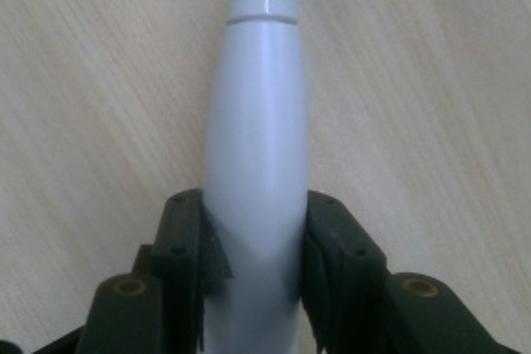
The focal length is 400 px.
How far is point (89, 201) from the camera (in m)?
0.127
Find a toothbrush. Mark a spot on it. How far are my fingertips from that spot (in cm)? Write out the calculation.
Where the fingertips would meet: at (243, 218), depth: about 11.2 cm
Toothbrush: at (254, 195), depth: about 8.4 cm
Forward = object depth - fingertip depth = 8.4 - 11.2 = -2.8 cm
Right of the fingertips: about 0.0 cm
Down from the fingertips: about -0.6 cm
Distance = sqrt(forward^2 + right^2 + down^2) = sqrt((-2.8)^2 + 0.0^2 + (-0.6)^2) = 2.9 cm
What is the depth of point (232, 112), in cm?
8.4
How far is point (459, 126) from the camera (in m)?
0.132
